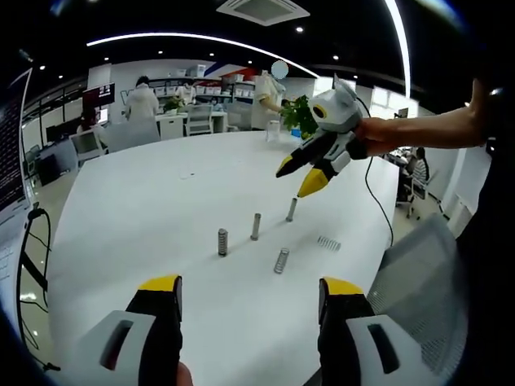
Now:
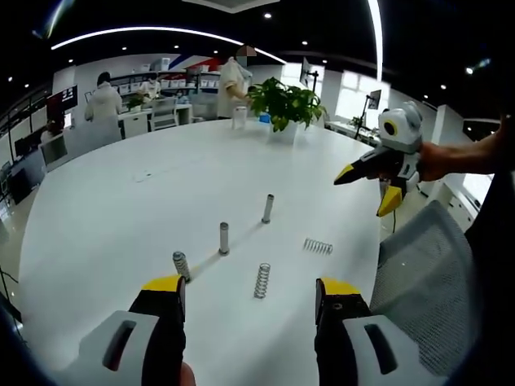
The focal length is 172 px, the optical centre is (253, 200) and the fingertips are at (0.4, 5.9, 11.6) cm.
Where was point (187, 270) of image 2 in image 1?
[226, 246]
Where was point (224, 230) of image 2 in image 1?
[257, 220]
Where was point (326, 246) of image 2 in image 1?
[335, 244]
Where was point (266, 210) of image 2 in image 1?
[290, 211]
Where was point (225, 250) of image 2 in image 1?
[255, 236]
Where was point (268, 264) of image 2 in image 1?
[288, 249]
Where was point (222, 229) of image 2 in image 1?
[255, 218]
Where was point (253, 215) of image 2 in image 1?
[279, 213]
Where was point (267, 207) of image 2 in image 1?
[291, 208]
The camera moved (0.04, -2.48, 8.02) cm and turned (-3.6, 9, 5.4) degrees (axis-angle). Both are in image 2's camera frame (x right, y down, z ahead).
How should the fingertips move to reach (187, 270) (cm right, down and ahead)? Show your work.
In image 1: (226, 246)
Lens distortion: too large to triangulate
Depth ≈ 19.4 cm
Right of the camera ≈ -8.4 cm
Down from the camera ≈ 8.9 cm
From the fingertips = (right, down, depth) - fingertips = (-8.4, 8.9, 19.4) - (0.4, 5.9, 11.6) = (-8.8, 3.0, 7.8) cm
Is that point where the fingertips would close? no
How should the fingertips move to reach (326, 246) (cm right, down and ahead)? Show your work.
In image 1: (335, 244)
Lens distortion: small
Without the rotation = (335, 244) rotated by (3.6, -9, -5.4) degrees = (306, 224)
Disparity in y = 224 - 246 = -22 px
Pixels from centre = 224 - 200 = 24 px
Depth = (focal length * move down - pixels from centre * move ahead) / disparity = (172 * (-2.48) - 24 * 8.02) / (-22) = (-426.56 - 192.48) / (-22) = -619.04 / (-22) = 28.1 cm
Right of the camera ≈ 13.0 cm
Down from the camera ≈ 8.2 cm
From the fingertips = (right, down, depth) - fingertips = (13.0, 8.2, 28.1) - (0.4, 5.9, 11.6) = (12.6, 2.3, 16.5) cm
Is that point where the fingertips would close? no
